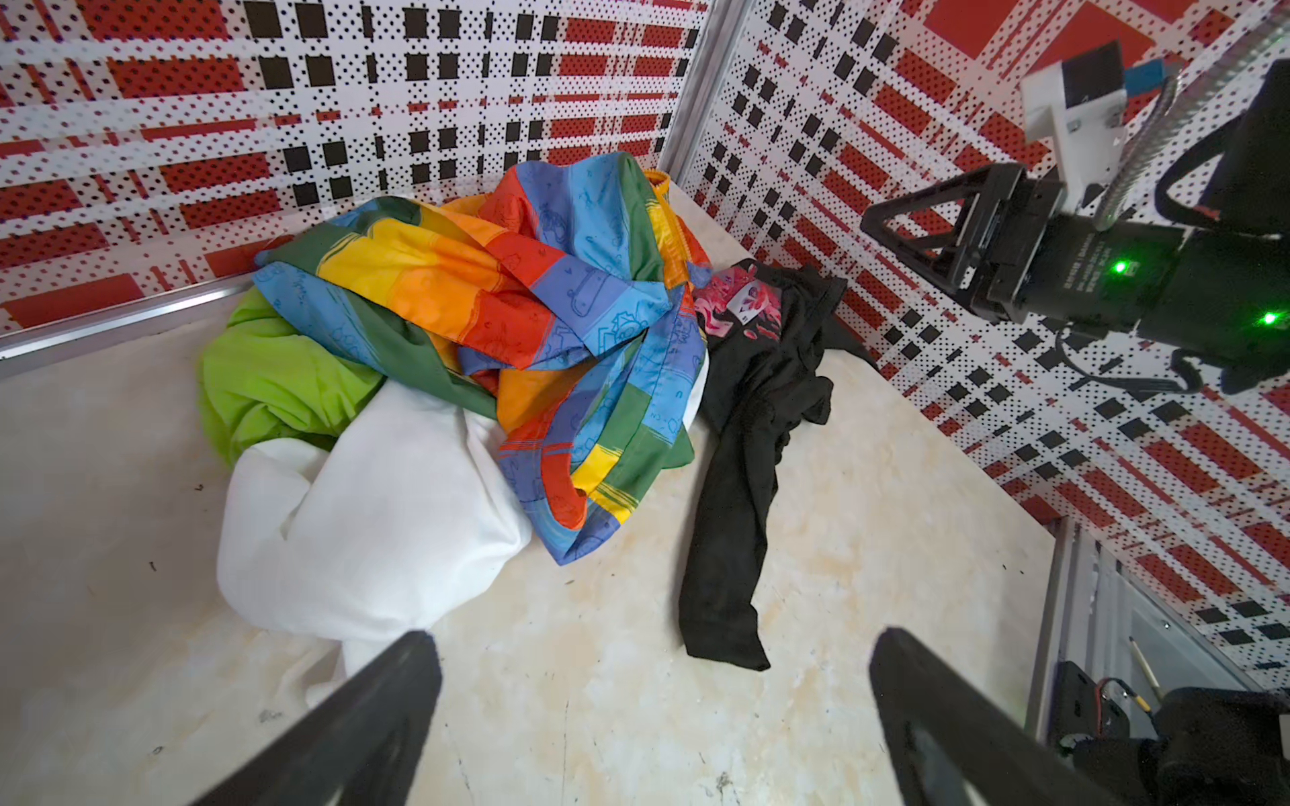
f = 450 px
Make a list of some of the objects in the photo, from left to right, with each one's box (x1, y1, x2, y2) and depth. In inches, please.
- lime green cloth: [198, 289, 384, 465]; 10.4 in
- white cloth: [217, 380, 531, 680]; 10.8 in
- colorful patterned cloth: [255, 154, 711, 564]; 13.2 in
- black garment: [679, 261, 873, 670]; 17.9 in
- colorful patterned cloth: [695, 261, 782, 341]; 19.0 in

